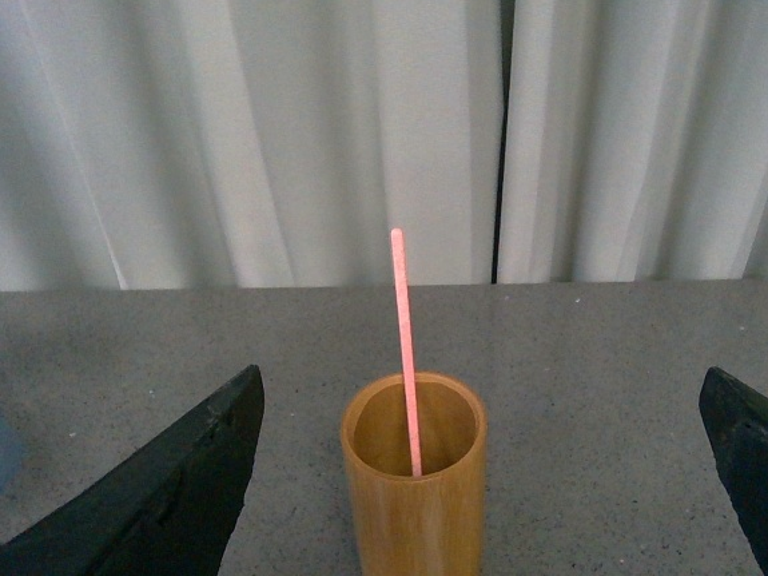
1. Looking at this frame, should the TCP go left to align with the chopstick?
yep
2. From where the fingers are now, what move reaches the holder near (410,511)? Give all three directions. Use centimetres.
left: 1.7, down: 17.2 and forward: 9.2
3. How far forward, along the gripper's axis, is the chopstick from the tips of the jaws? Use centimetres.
16.8
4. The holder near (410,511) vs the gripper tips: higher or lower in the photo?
lower
